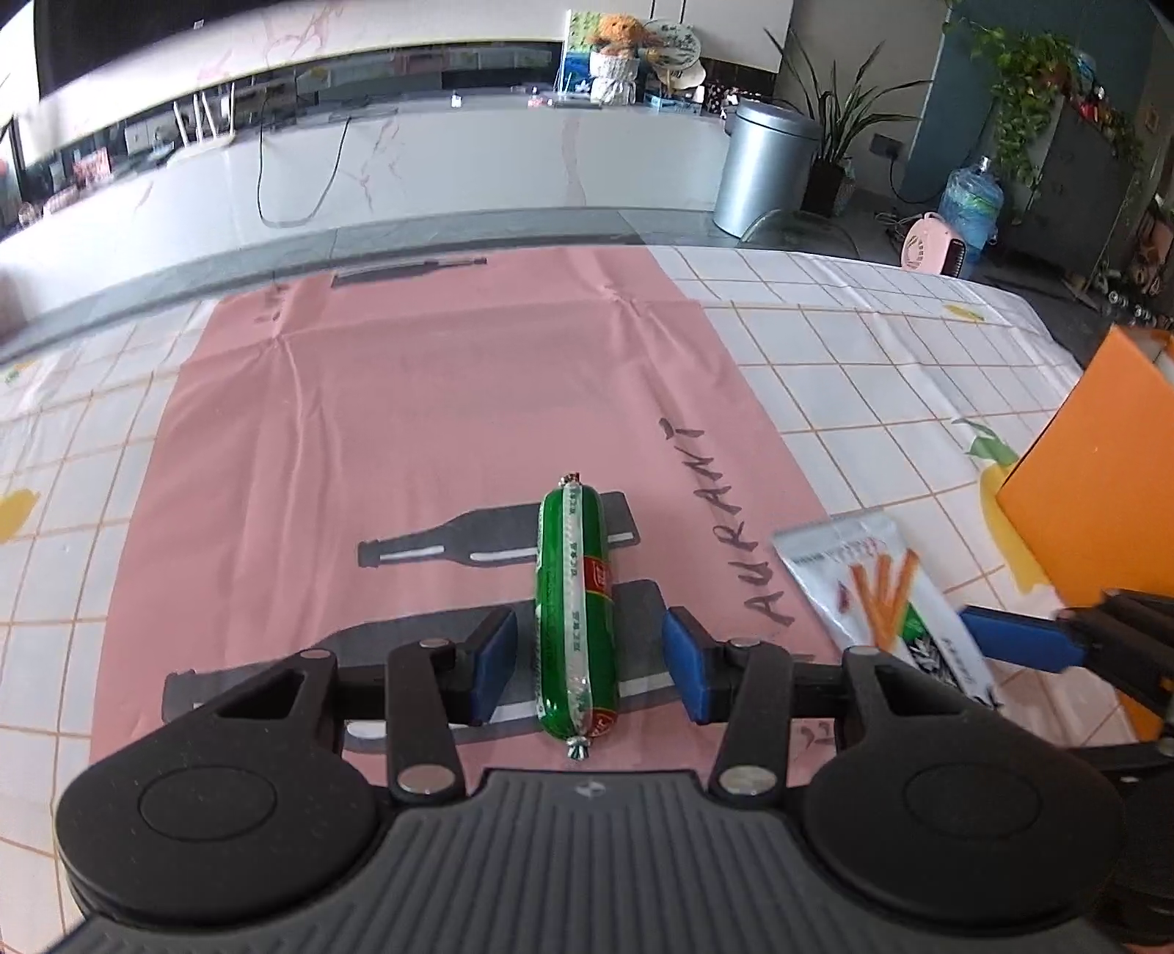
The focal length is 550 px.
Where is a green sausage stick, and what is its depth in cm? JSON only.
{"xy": [577, 690], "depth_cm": 13.8}
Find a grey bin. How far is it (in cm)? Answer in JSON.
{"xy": [772, 140], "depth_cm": 117.0}
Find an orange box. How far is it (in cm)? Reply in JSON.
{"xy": [1062, 481], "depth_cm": 18.7}
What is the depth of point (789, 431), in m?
0.243
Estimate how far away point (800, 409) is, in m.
0.254
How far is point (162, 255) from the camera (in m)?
1.056
